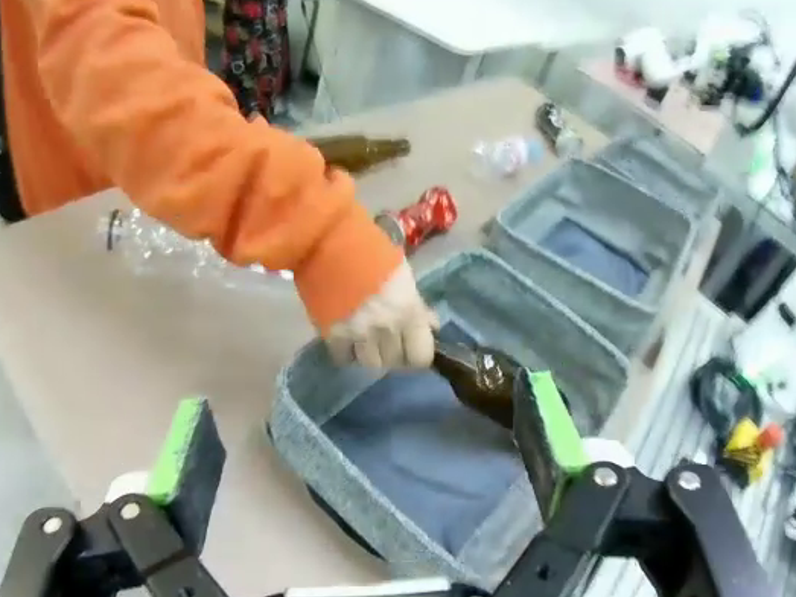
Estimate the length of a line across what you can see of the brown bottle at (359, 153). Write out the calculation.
True span ~ 5.2 cm
Opposite edges: (359, 134), (359, 172)
Span in the image = 172 - 134 = 38 px
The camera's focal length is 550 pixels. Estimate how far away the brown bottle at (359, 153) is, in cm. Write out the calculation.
Depth = focal length * true span / span in the image = 550 * 5.2 / 38 = 75.3 cm
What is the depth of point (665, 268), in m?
0.71
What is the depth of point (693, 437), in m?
0.71
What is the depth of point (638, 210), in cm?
74.5
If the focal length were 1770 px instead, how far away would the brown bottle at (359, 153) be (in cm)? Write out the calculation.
Depth = focal length * true span / span in the image = 1770 * 5.2 / 38 = 242.2 cm
